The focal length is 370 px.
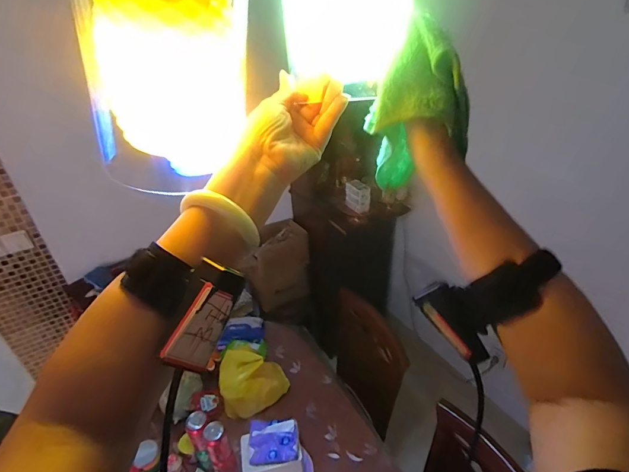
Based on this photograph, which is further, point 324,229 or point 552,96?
point 324,229

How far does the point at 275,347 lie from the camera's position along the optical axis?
1495 mm

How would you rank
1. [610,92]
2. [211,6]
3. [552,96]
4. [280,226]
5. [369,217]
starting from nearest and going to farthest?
[211,6], [610,92], [552,96], [369,217], [280,226]

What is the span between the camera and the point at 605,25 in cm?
97.0

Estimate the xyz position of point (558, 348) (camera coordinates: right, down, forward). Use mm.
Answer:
(164, 75, 237)

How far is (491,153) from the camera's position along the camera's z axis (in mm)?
953

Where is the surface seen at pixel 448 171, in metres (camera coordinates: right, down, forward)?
(0.109, -0.052, 0.290)

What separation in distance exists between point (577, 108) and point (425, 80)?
1079mm

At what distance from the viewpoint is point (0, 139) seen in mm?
1312

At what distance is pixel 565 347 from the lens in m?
0.235

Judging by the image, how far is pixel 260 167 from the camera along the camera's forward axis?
29.4 centimetres

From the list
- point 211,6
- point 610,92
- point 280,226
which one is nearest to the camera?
point 211,6

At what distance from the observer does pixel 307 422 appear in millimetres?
1227

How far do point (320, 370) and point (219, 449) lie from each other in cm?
51.8

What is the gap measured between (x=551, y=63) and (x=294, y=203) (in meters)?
1.292

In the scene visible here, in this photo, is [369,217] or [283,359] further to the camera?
[369,217]

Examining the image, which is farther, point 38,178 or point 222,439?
point 38,178

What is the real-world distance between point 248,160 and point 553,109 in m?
1.188

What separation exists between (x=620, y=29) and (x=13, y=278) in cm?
220.5

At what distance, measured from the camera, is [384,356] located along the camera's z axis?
1310mm

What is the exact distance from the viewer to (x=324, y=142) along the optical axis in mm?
327

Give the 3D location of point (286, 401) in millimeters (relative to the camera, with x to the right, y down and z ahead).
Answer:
(-96, 589, 1297)

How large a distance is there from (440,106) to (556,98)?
1.107 meters
